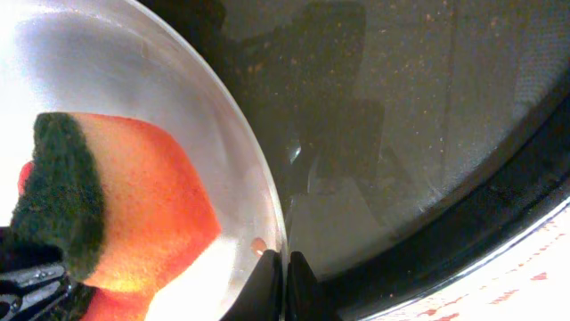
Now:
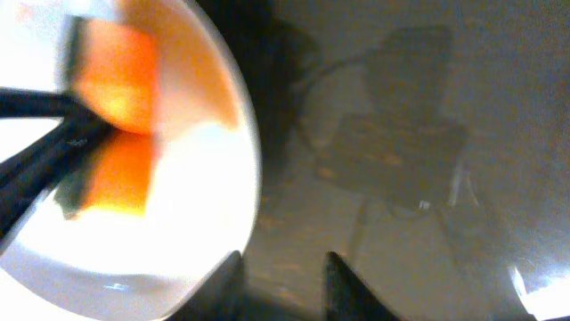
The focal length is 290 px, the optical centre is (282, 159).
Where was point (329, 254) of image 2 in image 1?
on the gripper
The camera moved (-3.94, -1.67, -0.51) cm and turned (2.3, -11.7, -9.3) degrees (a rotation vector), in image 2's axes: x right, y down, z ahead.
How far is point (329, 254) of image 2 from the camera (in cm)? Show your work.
Match in image 1: it moves with the camera, so can't triangulate
Estimated depth: about 9.2 cm
